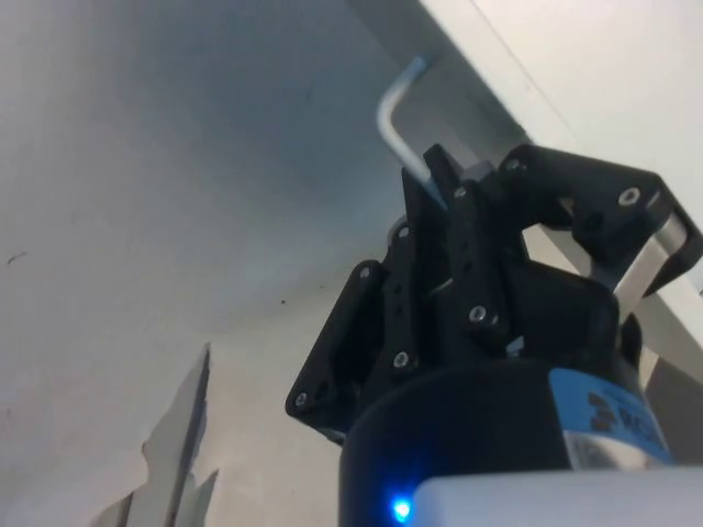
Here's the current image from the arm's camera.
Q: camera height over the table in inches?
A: approximately 20.0 inches
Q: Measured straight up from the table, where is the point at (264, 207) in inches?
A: approximately 0.0 inches
